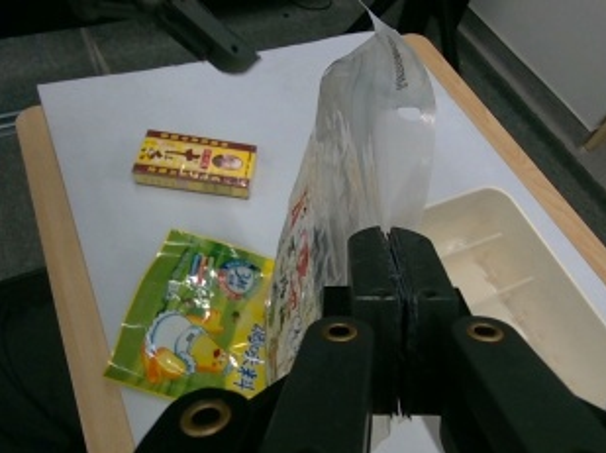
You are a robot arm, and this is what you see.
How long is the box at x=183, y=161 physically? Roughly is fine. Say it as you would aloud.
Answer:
One hundred twenty-two millimetres
